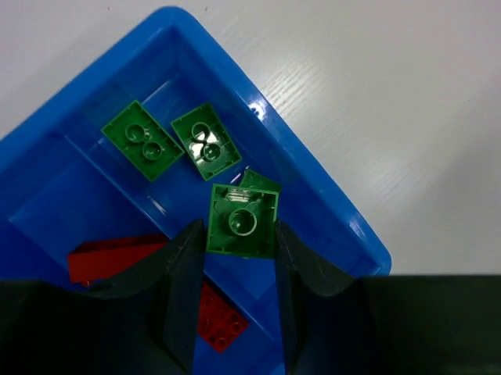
To be placed on the green lego located at (243,216), does the green brick located at (135,132) have to go down or up in the frame?
down
Based on the image, is the green brick located at (135,132) more than 20 millimeters across? Reply YES or NO.
YES
To head to the blue tray located at (72,191), should the green brick located at (135,132) move down or up in the image?
down
Which way along the image's horizontal axis does the blue tray located at (72,191) need to go to meet the green lego located at (243,216)? Reply with left or right.
right
